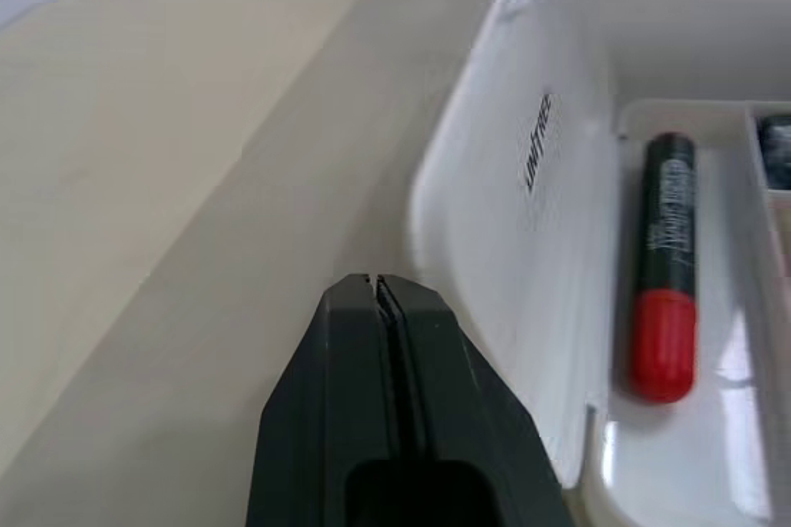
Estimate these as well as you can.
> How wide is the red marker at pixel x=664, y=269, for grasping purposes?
17 millimetres
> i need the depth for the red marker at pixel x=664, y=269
170 millimetres
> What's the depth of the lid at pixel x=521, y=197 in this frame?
149 millimetres
